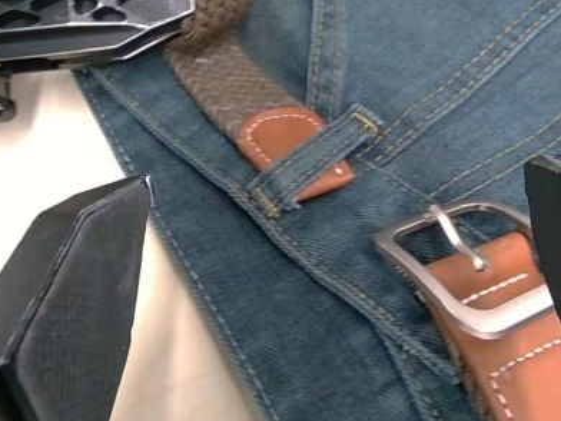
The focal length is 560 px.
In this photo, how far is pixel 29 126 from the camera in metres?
0.231

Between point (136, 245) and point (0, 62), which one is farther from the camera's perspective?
point (0, 62)

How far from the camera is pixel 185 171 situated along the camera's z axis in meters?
0.193

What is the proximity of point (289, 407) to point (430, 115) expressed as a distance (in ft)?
0.337

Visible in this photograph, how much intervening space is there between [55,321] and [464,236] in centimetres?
12.6

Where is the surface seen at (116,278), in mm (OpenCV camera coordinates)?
(-25, 10, 88)

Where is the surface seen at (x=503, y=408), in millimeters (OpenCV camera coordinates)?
(49, 44, 126)

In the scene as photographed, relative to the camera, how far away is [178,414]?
17.2cm

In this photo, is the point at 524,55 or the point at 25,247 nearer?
the point at 25,247

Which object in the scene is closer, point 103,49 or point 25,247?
point 25,247

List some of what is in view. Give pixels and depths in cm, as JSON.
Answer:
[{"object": "buckle", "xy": [460, 252], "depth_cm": 14.9}]

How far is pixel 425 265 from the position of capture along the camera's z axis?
0.147 m

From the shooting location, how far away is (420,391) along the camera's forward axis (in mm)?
145

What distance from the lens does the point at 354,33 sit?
20.7 cm

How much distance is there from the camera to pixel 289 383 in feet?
0.507

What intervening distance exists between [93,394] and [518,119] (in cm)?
15.5

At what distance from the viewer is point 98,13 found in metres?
0.183

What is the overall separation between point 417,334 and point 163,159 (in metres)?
0.103
